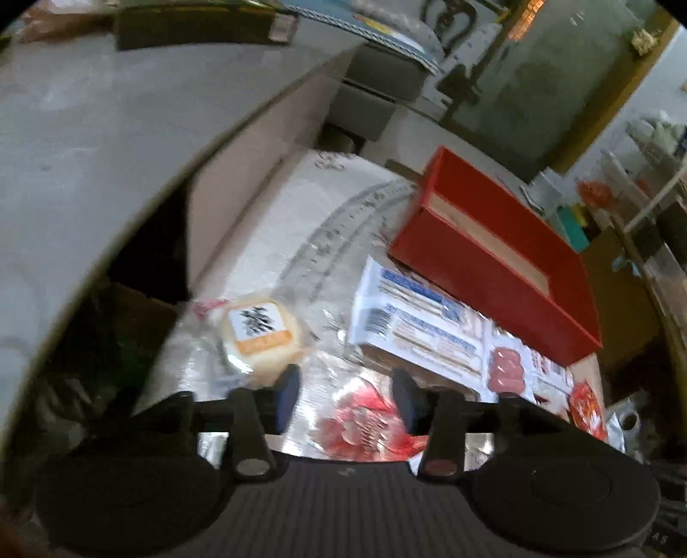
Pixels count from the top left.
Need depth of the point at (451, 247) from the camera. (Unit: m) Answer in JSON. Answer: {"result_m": 0.301}
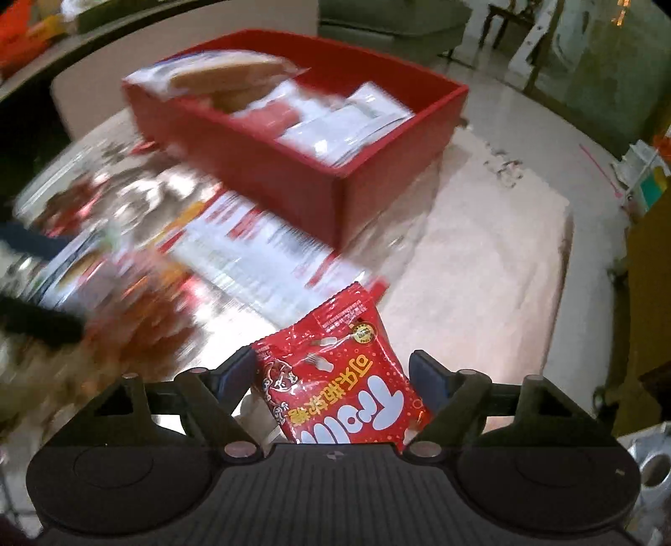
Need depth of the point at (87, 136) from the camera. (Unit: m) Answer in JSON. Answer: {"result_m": 0.294}
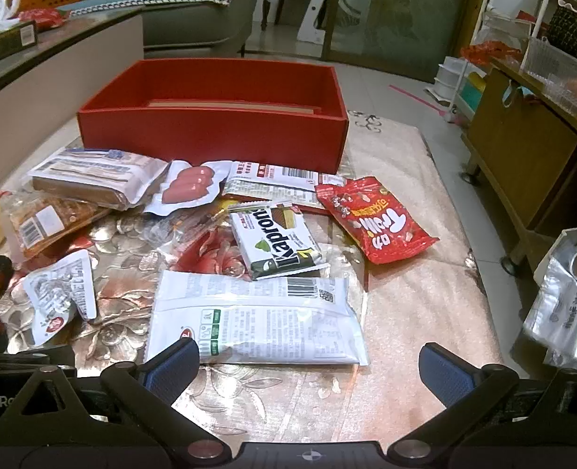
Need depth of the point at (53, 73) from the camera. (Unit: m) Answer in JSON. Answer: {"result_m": 0.421}
